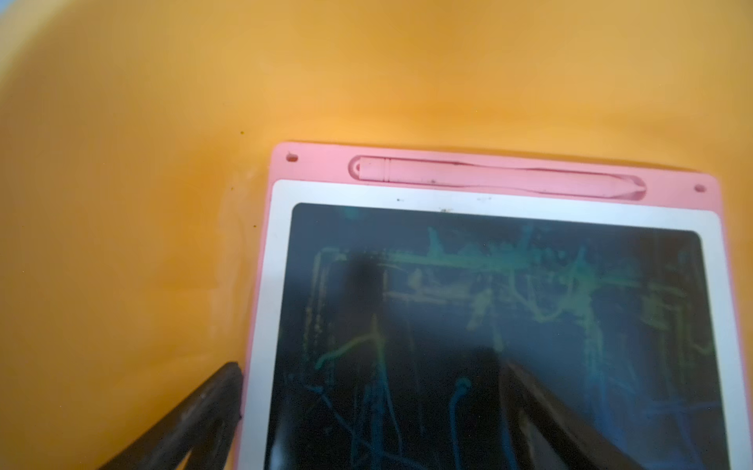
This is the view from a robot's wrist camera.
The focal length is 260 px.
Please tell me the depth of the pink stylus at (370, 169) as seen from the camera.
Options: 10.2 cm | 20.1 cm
10.2 cm
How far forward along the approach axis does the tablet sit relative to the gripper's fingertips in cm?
1.8 cm
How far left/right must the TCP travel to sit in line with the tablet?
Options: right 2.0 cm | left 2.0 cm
right 2.0 cm
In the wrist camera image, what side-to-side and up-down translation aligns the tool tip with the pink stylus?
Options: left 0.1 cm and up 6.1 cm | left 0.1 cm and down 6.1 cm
left 0.1 cm and up 6.1 cm
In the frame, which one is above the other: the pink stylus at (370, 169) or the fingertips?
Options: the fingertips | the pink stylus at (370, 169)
the pink stylus at (370, 169)
